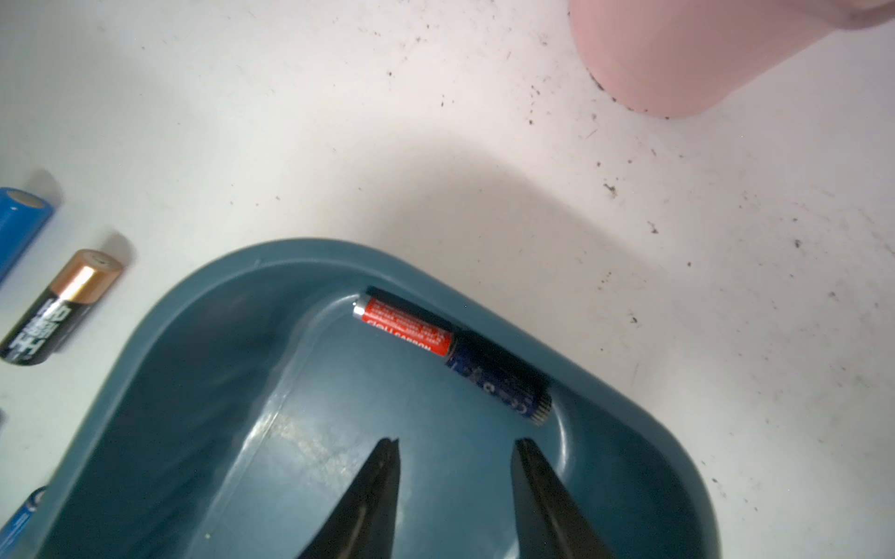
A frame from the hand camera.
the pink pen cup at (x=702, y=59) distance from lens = 106 millimetres
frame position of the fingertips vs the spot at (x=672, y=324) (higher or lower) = lower
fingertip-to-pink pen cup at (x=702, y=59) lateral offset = right 85 millimetres
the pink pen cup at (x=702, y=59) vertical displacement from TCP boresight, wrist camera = up 102 millimetres
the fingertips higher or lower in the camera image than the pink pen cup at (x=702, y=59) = lower
